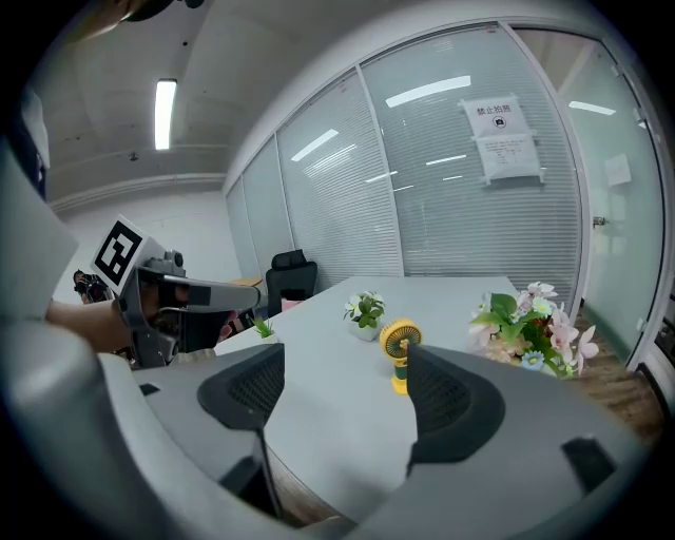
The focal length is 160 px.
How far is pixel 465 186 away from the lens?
0.658m

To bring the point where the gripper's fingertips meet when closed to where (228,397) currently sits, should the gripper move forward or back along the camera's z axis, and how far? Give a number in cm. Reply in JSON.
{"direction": "back", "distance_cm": 6.4}

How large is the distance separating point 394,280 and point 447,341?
1.988ft

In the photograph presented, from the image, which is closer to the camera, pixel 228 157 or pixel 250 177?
pixel 250 177

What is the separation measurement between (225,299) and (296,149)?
1661 mm

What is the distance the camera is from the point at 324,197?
1.245 m

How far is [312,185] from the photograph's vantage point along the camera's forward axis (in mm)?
1285

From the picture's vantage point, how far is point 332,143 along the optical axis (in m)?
1.059

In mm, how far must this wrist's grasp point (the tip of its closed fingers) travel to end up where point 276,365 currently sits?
40

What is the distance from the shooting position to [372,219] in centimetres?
104.2

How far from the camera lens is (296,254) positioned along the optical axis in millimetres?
1456

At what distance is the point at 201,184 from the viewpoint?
244.4cm

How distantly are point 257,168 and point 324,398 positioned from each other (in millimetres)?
2437

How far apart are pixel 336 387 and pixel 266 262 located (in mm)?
2150

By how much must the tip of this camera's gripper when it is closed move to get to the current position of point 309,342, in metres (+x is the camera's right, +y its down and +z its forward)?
(-0.098, 0.195, 0.393)

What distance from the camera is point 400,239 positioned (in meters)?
0.940

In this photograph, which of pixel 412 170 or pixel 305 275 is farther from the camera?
pixel 305 275

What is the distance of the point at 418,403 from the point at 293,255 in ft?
4.899

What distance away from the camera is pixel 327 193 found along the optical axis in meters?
1.214

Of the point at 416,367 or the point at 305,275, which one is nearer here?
the point at 416,367

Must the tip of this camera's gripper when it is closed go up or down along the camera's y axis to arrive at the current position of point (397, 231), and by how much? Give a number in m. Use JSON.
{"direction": "up", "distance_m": 0.277}

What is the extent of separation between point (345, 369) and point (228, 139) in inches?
156.56

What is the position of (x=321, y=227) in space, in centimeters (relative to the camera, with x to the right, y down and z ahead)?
(-17.2, -35.3, 134.7)

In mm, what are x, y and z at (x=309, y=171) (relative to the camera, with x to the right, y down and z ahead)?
(-277, -852, 1266)

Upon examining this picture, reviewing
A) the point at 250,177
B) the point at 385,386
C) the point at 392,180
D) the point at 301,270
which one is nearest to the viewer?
the point at 385,386

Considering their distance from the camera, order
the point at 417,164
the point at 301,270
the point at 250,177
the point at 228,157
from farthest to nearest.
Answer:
the point at 228,157 > the point at 250,177 > the point at 301,270 > the point at 417,164

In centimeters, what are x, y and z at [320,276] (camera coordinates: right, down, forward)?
(-20.1, 8.4, 151.3)
